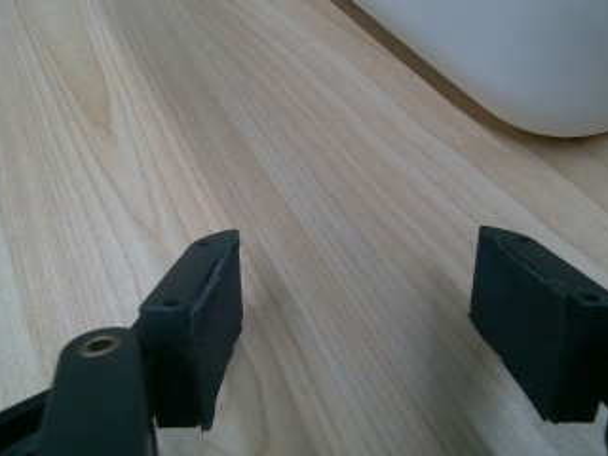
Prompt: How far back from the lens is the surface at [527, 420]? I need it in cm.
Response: 9.1

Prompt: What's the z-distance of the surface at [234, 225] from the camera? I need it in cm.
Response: 12.3

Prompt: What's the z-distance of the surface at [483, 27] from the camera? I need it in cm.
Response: 11.2

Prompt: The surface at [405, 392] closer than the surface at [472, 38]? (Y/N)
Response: Y

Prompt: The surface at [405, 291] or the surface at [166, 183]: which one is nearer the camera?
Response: surface at [405, 291]

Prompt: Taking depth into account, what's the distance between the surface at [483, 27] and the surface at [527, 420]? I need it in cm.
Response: 10.2

